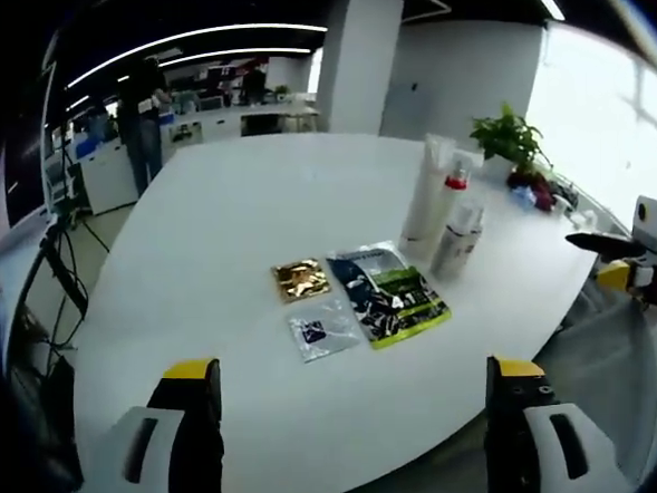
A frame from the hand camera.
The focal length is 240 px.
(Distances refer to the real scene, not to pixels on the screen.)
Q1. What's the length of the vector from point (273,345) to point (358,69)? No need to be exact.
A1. It comes to 113 inches.

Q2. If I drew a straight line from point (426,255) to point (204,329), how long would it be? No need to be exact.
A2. 13 inches

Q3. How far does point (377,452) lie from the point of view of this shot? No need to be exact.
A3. Somewhere near 5 inches.

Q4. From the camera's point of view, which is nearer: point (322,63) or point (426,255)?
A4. The closer one is point (426,255).

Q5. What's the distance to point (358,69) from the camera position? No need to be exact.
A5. It's about 84 inches away.

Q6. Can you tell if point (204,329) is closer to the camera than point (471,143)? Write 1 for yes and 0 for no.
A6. 1

